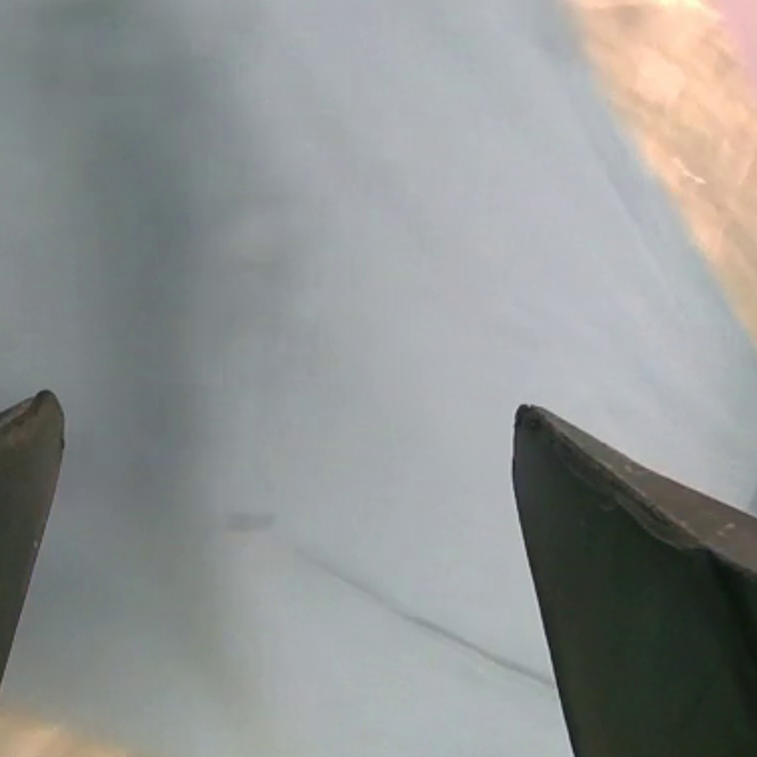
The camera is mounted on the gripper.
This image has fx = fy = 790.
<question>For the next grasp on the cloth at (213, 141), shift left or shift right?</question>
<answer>left</answer>
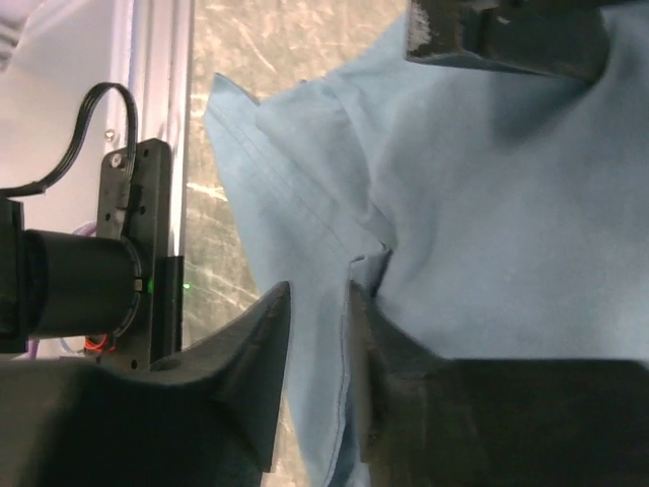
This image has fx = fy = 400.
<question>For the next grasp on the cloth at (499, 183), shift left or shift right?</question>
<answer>right</answer>
